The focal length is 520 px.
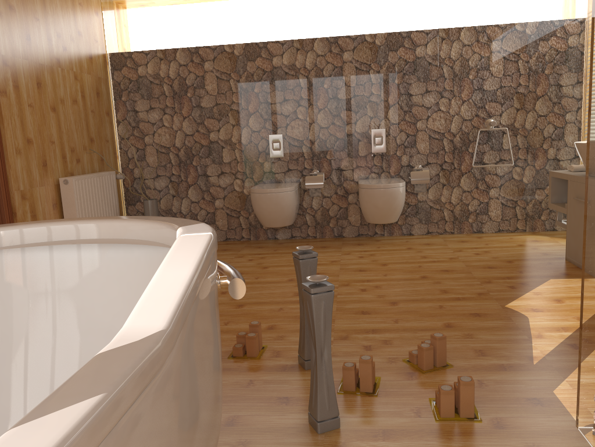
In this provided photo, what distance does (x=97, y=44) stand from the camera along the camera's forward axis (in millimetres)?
4355

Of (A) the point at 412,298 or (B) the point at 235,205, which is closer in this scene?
(A) the point at 412,298

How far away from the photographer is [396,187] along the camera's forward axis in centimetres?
397

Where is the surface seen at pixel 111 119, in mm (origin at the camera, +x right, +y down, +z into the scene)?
(-1648, -926, 4574)

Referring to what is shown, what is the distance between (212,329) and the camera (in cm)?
112

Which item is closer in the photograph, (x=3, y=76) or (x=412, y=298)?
(x=412, y=298)

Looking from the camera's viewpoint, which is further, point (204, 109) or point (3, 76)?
point (204, 109)

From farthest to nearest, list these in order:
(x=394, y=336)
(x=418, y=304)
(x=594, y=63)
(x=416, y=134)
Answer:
(x=416, y=134), (x=418, y=304), (x=394, y=336), (x=594, y=63)

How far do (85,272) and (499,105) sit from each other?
12.3 feet

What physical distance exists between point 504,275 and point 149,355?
2820mm

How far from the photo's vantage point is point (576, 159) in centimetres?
425

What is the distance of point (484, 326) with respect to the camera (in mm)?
2361

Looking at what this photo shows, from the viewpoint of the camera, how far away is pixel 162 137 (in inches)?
180

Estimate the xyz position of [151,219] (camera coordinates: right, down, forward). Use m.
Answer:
(-0.40, -0.01, 1.43)

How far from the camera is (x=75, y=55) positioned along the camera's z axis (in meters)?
4.01

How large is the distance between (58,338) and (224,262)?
54cm

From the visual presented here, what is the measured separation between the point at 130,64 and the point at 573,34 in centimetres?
367

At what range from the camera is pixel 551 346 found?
211 cm

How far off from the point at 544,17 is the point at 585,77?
22.8 inches

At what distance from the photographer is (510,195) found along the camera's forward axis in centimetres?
435

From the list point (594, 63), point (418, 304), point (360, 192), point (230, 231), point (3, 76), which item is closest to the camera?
point (594, 63)

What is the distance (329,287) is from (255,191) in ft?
8.70

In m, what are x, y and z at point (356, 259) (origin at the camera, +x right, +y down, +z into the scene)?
(0.43, 0.26, 3.76)
